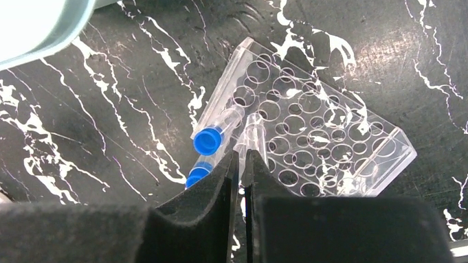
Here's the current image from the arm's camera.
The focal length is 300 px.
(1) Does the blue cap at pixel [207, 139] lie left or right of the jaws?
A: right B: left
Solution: B: left
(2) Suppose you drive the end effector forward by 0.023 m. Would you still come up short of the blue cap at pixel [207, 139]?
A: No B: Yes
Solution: A: No
